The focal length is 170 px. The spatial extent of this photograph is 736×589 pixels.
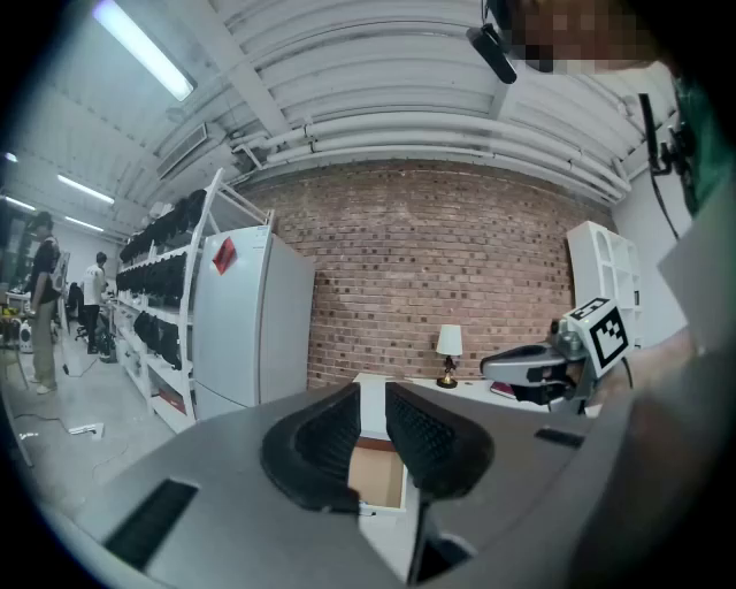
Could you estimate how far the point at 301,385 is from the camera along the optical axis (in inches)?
42.12

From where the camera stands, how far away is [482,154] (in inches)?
42.01

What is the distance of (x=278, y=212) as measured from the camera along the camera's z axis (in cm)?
145.5

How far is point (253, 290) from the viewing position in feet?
2.208

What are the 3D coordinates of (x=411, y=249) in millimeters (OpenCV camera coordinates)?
(292, -327, 1213)

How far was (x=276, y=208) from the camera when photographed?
1.467 m

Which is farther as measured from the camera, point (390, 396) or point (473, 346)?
point (473, 346)

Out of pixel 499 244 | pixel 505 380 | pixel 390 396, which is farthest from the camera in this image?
pixel 499 244

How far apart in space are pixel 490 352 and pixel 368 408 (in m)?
0.920

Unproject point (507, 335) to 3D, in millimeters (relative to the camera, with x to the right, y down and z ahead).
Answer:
(975, 294, 1028)

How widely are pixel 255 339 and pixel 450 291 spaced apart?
117.3cm

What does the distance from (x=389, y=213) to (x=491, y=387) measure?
136.9cm

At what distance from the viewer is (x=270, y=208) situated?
4.860ft

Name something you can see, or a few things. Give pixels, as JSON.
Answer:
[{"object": "open drawer", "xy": [375, 477]}]

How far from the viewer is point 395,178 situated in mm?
1309

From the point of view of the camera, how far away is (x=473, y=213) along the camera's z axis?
1.171 metres

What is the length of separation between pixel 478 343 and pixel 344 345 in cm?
94.5

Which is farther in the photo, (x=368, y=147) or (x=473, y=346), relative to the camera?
(x=368, y=147)
